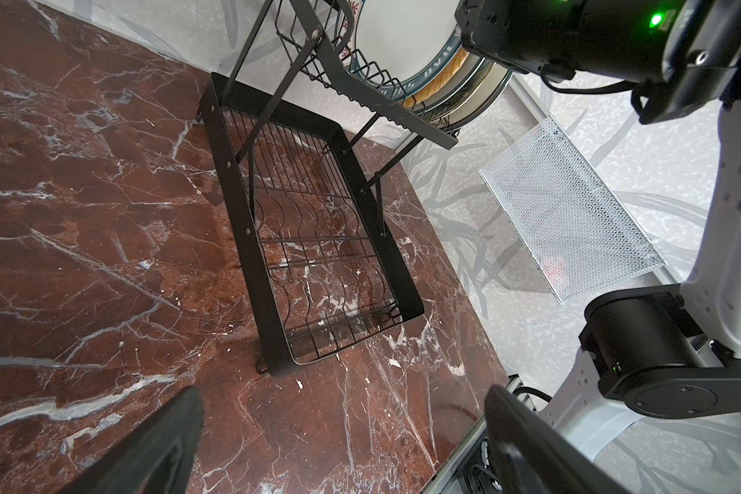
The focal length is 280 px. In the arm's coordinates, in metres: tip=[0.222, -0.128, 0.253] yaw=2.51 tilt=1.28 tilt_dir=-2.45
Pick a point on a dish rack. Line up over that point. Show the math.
Dish rack: pixel (332, 290)
Where the gripper would land: (160, 464)
Error right in the picture ≈ 0.173 m
Error up in the picture ≈ 0.224 m
Picture right, in the arm's axes = (cos(yaw), sin(yaw)) = (cos(2.51), sin(2.51)) = (-0.807, 0.590)
Picture up, in the arm's axes = (-sin(yaw), cos(yaw)) = (-0.590, -0.807)
Move = error right × picture right + error up × picture up = 0.173 × (-0.807, 0.590) + 0.224 × (-0.590, -0.807) = (-0.272, -0.079) m
Target = tip + move = (0.222, -0.128) + (-0.272, -0.079) = (-0.050, -0.207) m
Length of the move = √((-0.272)² + (-0.079)²) = 0.283 m
Lined up already (within 0.02 m)? 0.283 ≥ 0.02, so no
